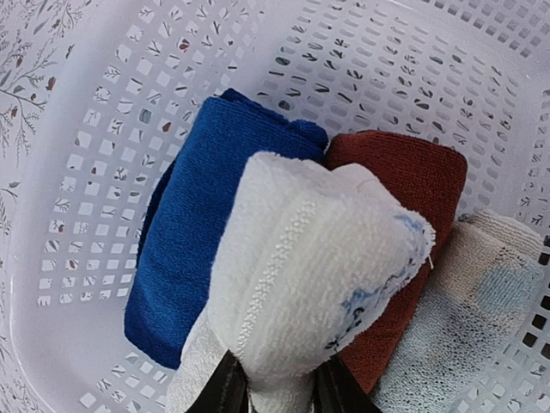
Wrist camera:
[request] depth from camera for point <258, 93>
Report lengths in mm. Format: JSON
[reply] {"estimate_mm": 181}
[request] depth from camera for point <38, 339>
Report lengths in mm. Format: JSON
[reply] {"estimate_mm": 106}
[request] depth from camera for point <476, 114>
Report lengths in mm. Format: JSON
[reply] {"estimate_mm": 157}
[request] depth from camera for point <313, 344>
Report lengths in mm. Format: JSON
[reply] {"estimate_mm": 67}
